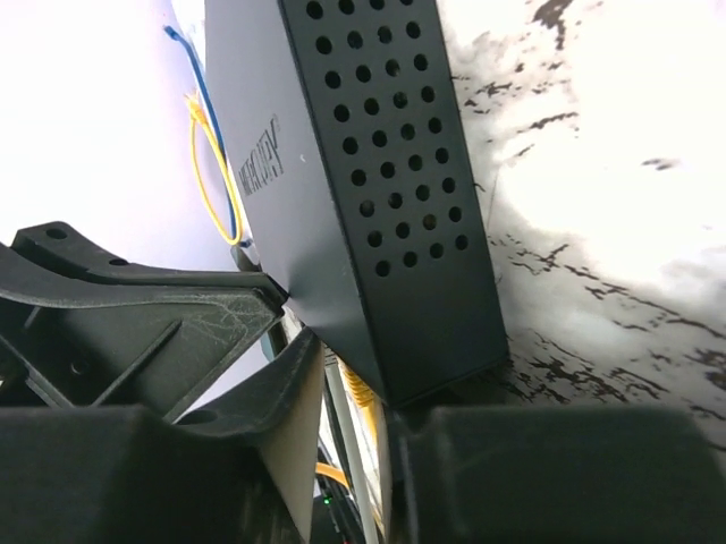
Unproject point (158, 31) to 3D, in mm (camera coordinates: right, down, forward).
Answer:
(-283, -331, 598)

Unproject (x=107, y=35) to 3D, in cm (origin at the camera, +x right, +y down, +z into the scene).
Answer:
(-34.2, -31.5, 58.0)

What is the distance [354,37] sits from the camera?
67 millimetres

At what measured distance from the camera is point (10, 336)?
0.16 metres

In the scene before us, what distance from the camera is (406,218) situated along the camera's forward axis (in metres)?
0.07

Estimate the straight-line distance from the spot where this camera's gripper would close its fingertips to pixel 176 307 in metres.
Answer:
0.06

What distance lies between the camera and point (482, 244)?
78mm

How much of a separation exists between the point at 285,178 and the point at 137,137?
0.62m

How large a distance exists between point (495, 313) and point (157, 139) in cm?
65.6

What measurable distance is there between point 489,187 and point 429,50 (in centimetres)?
2.4

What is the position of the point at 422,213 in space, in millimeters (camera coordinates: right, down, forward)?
(9, -10, 74)

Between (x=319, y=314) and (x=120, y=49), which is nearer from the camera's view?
(x=319, y=314)

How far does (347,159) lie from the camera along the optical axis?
0.07 meters

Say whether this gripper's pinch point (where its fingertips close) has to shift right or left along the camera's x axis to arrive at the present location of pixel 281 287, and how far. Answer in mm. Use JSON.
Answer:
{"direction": "left", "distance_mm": 24}

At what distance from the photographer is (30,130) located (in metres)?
0.57

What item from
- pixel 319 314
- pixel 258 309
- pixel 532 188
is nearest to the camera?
pixel 532 188

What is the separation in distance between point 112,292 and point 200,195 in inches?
21.03

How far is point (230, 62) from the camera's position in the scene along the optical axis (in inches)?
4.47

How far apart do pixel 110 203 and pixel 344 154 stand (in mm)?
655

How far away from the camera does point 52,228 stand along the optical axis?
19.1 cm

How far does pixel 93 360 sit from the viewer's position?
0.545ft

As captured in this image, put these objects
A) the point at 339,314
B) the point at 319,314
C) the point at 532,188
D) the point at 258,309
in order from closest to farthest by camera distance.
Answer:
1. the point at 532,188
2. the point at 339,314
3. the point at 319,314
4. the point at 258,309

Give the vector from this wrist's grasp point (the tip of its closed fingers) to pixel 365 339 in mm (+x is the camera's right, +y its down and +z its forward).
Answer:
(6, -8, -71)

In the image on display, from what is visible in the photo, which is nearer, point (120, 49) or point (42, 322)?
point (42, 322)

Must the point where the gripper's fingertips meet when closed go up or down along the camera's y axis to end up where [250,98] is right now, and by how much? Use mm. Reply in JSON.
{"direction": "up", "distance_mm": 61}

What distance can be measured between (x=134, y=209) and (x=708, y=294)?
69.2cm

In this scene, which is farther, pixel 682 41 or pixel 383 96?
pixel 383 96
